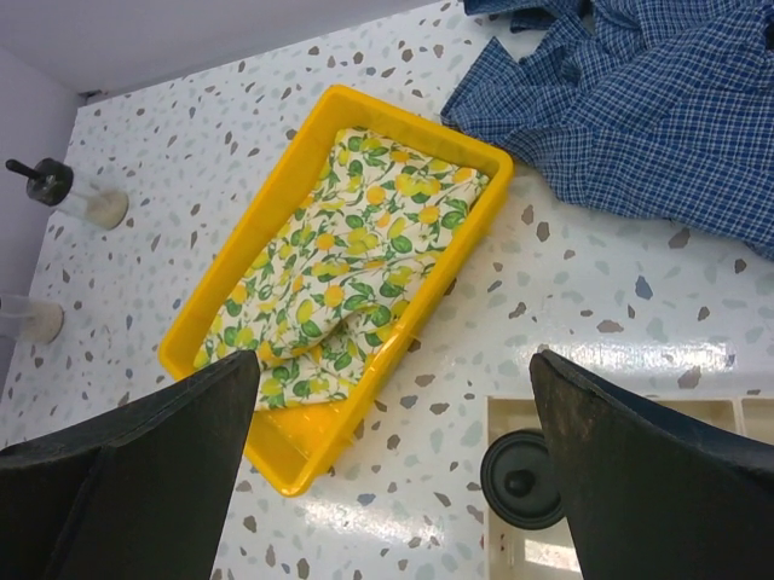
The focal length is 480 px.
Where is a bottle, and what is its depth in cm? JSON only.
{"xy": [79, 193], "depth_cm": 65.4}
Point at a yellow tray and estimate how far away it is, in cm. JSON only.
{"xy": [294, 444], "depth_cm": 50.5}
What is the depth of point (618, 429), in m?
0.090
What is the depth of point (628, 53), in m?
0.408
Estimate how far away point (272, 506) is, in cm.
49.9
